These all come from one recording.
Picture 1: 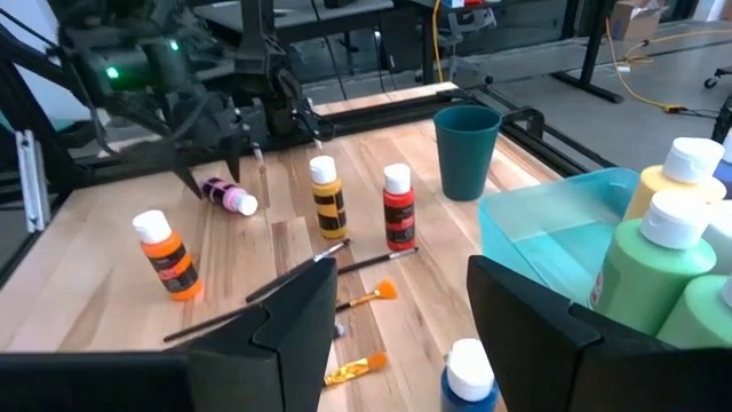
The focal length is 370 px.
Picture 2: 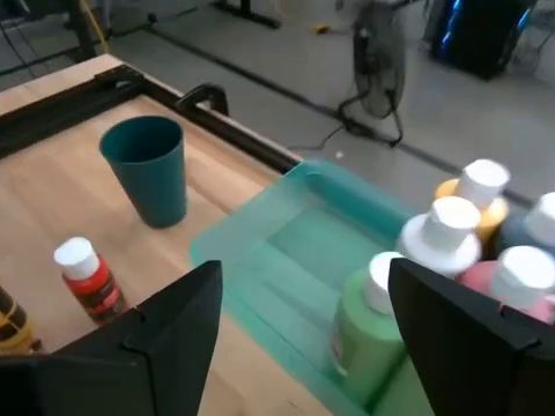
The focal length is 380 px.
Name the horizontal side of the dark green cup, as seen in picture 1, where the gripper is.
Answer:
Left
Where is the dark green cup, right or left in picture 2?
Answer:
Left
